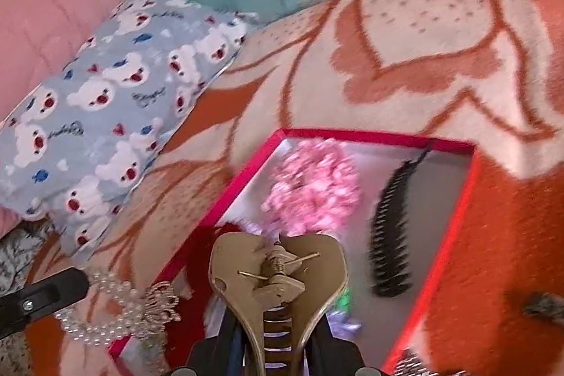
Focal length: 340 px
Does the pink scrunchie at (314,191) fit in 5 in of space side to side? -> yes
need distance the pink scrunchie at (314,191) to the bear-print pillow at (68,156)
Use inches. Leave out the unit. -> 15.4
